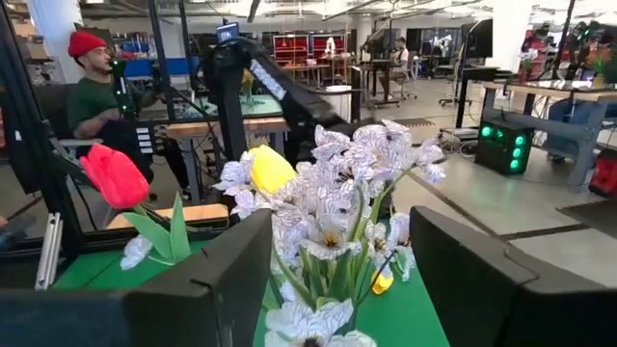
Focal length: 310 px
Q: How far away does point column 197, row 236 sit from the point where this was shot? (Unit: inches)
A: 28.7 in
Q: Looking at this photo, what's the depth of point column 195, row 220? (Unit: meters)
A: 0.818 m
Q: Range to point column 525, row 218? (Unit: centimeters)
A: 244.8 cm
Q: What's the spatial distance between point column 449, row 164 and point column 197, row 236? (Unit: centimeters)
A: 351.8 cm
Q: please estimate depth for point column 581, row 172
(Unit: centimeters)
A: 283.3 cm
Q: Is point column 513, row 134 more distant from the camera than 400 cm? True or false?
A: false
